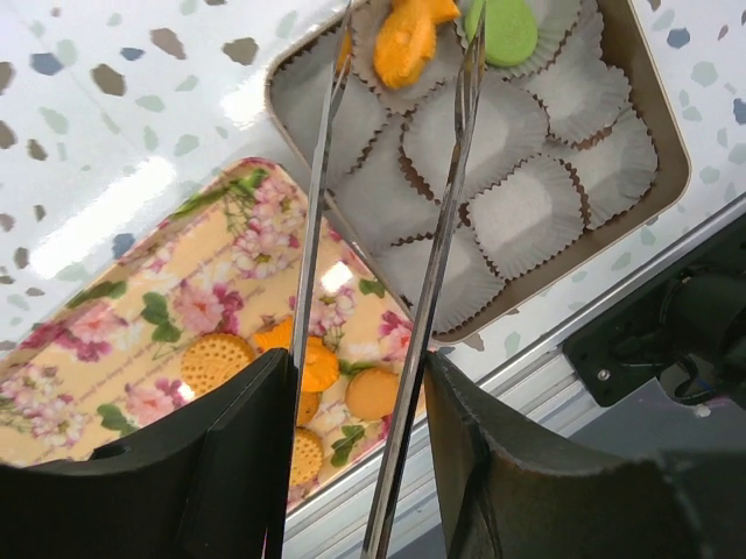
(1) Is this statement true or false: the white paper cup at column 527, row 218 is not to the left of the orange fish-shaped cookie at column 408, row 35?
Solution: true
(2) To push the orange fish-shaped cookie away from the white paper cup, should I put my hand on the left or right side of the orange fish-shaped cookie, as seen from the camera?
Solution: right
